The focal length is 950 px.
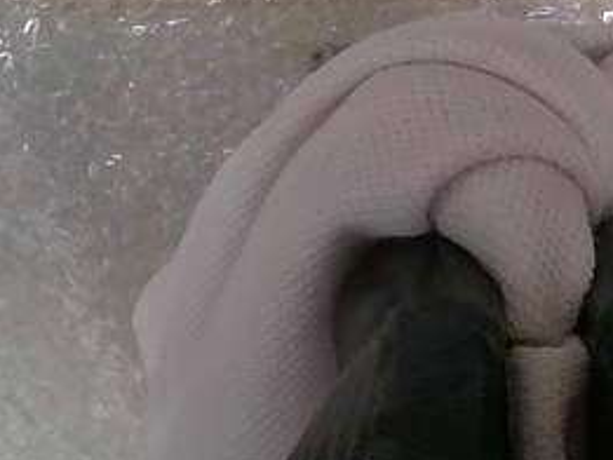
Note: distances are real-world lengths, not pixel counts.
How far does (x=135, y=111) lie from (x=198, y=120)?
0.057 feet

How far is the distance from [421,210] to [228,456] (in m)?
0.033

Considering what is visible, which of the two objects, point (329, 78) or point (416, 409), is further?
point (329, 78)

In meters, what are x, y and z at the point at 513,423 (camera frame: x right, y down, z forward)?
(0.015, 0.014, 0.071)

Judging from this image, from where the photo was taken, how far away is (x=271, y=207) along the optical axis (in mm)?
97

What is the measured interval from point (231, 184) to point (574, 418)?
0.049 m

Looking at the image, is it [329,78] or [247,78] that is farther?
[247,78]

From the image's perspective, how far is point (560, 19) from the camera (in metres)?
0.248

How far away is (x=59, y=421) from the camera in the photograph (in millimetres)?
339

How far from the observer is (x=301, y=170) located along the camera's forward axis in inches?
3.67

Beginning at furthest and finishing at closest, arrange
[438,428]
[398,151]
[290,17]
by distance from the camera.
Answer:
[290,17]
[398,151]
[438,428]

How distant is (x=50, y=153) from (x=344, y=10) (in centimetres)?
9.6

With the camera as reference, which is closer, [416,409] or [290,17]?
[416,409]

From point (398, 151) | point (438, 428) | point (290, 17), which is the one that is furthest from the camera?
point (290, 17)

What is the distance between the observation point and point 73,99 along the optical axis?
0.915 feet

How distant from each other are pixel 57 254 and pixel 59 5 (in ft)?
0.257

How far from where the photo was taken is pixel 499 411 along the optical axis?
0.064 metres

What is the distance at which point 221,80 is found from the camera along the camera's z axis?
0.269 meters

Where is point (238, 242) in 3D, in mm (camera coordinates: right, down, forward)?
(-7, 1, 104)

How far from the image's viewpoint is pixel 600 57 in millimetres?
111

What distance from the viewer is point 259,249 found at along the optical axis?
0.096 m

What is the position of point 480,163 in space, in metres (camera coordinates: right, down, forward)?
(0.015, -0.006, 0.084)

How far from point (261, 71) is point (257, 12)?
1.7 cm
